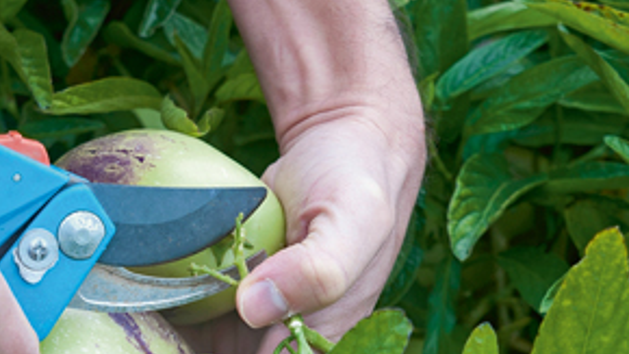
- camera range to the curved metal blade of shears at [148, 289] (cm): 53
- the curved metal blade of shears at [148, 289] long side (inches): 3
